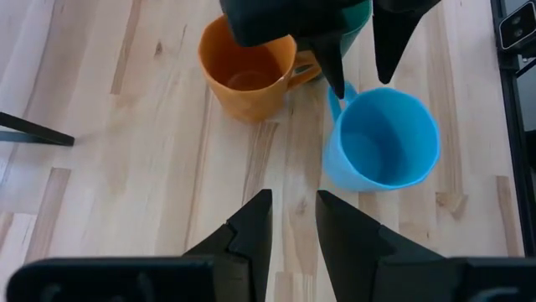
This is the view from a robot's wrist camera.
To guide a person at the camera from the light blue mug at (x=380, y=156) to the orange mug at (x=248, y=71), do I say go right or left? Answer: left
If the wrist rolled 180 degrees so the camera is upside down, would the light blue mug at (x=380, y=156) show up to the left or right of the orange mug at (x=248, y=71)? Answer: left
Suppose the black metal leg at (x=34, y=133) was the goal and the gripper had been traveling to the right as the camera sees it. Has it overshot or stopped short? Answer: overshot
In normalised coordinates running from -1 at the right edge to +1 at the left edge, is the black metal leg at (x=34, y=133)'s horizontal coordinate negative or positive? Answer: positive
